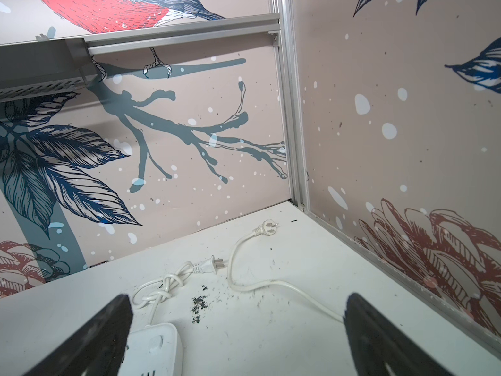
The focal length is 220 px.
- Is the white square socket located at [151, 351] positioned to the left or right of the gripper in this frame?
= left
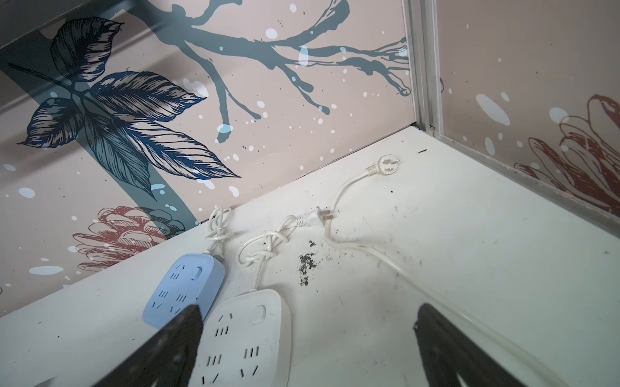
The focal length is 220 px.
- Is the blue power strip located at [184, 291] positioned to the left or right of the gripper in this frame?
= left
